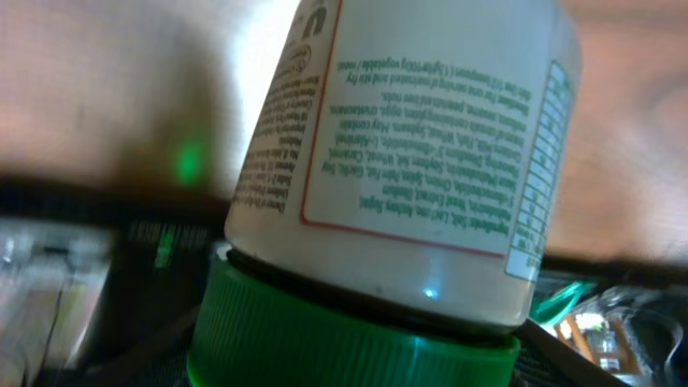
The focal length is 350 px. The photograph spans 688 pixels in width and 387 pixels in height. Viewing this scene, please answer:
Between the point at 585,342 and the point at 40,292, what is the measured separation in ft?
1.69

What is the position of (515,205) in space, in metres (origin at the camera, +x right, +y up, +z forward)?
(0.031, -0.002, 0.064)

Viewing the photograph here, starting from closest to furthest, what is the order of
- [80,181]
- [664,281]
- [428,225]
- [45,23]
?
1. [428,225]
2. [45,23]
3. [80,181]
4. [664,281]

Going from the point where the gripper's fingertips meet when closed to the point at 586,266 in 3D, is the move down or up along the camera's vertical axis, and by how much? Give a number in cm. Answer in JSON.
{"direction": "down", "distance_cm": 3.9}

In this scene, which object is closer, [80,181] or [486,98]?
[486,98]

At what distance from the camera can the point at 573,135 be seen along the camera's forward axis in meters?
0.21

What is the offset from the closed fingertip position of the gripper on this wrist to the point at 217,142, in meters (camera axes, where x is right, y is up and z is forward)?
(-0.071, 0.062, 0.099)

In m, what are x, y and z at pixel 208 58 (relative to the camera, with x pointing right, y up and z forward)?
(-0.062, 0.061, 0.156)

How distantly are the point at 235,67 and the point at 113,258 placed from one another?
0.493ft

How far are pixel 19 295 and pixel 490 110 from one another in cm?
29.9

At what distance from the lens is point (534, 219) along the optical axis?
6.7 cm

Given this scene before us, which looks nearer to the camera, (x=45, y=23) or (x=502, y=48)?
(x=502, y=48)

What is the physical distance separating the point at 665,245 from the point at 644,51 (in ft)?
0.88

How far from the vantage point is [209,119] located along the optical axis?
0.18 meters

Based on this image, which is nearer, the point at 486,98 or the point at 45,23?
the point at 486,98

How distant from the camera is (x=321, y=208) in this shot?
0.06 meters

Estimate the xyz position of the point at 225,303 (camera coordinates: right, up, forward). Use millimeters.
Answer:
(-23, -20, 65)

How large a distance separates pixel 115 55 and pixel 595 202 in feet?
1.07

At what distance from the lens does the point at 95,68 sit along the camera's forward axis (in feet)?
0.51

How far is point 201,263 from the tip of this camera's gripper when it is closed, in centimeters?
17.0

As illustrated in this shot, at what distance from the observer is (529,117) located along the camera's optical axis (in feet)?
0.21

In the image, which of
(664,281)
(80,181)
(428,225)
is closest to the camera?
(428,225)

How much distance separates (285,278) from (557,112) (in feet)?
0.20

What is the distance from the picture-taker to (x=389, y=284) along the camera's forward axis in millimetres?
58

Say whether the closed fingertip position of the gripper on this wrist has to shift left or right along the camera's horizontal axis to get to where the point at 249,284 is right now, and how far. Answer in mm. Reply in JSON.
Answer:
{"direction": "left", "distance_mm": 16}

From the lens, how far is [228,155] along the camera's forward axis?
0.662 feet

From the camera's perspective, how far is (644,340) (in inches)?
14.63
